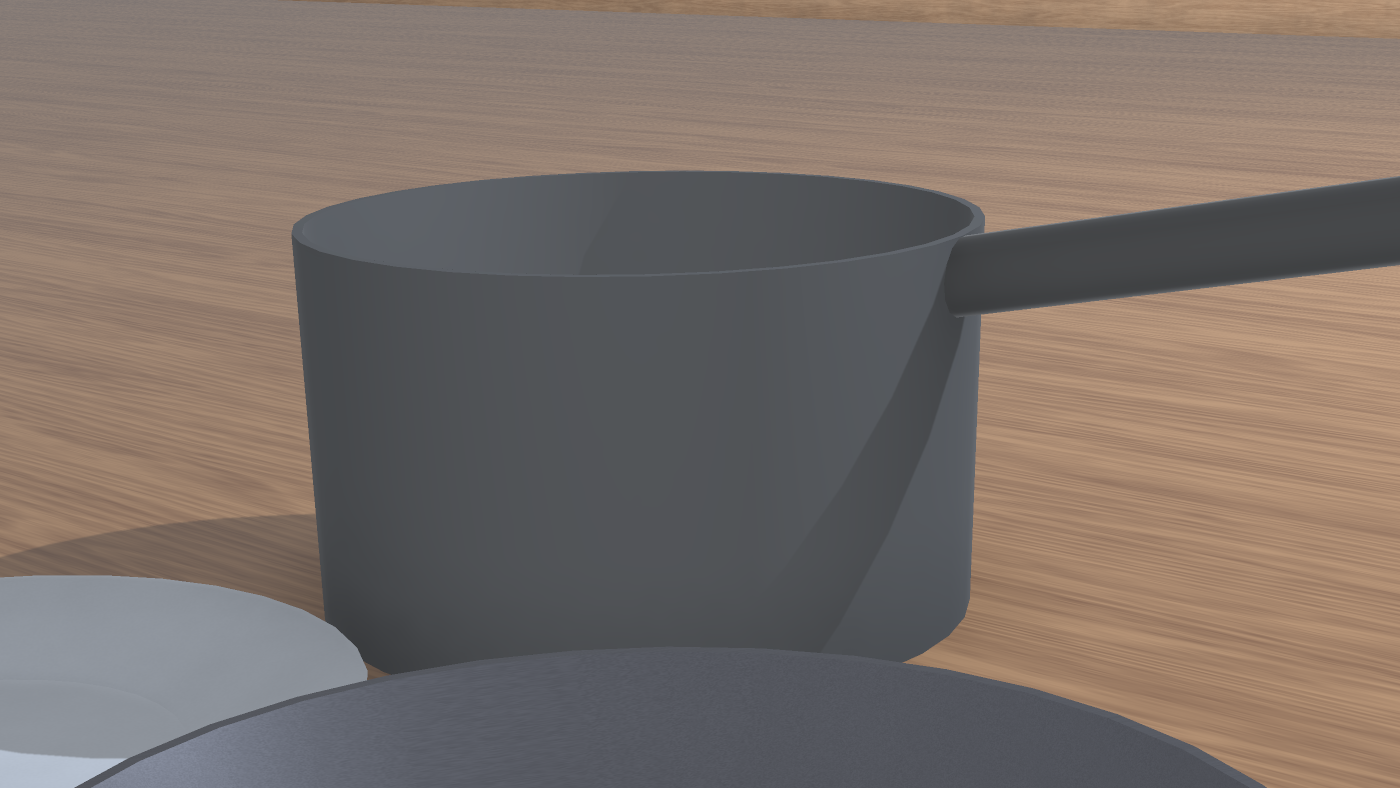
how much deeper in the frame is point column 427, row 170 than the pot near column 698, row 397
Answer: Roughly 42.9 in farther from the camera.
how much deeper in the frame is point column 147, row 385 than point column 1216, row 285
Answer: Roughly 15.3 in farther from the camera.
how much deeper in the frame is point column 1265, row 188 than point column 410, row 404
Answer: Roughly 35.7 in farther from the camera.
